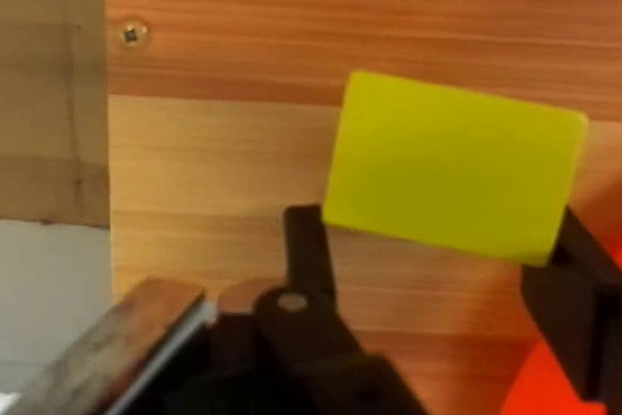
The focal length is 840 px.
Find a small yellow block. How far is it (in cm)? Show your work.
Pixel: (455, 159)
Edge pixels: (336, 145), (571, 192)
Size in the image = √((571 - 336)² + (192 - 145)²) = 240 px
Physical size ≈ 4.3 cm
Depth = focal length · physical size / size in the image = 840 · 4.3 / 240 = 15.1 cm
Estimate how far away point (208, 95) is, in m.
0.202
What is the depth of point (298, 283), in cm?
13.2
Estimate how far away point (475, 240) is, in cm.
15.5
